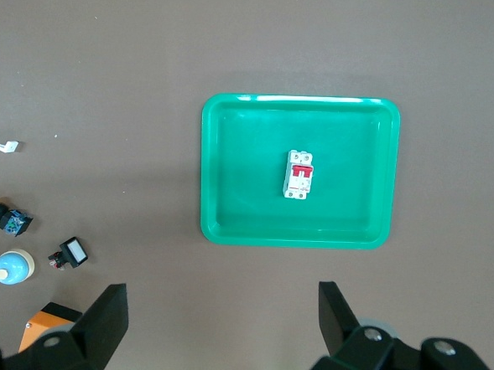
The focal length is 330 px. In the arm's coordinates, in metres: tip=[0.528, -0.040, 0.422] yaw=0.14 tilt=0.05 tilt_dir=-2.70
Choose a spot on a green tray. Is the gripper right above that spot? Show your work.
Green tray: pixel (226, 178)
Spot straight below the gripper: (247, 172)
Gap right in the image ≈ -0.037 m
Gap up in the image ≈ -0.011 m
Image right, in the arm's axes = (cos(yaw), sin(yaw)) = (cos(0.14), sin(0.14)) = (0.990, 0.140)
Image up, in the arm's axes = (-sin(yaw), cos(yaw)) = (-0.140, 0.990)
Move = gap right × image right + gap up × image up = -0.037 × (0.990, 0.140) + (-0.011) × (-0.140, 0.990) = (-0.035, -0.016) m
Target = tip + move = (0.528, -0.040) + (-0.035, -0.016) = (0.493, -0.056) m
Distance to move = √((-0.035)² + (-0.016)²) = 0.038 m
Lined up (within 0.02 m)? 0.038 ≥ 0.02, so no
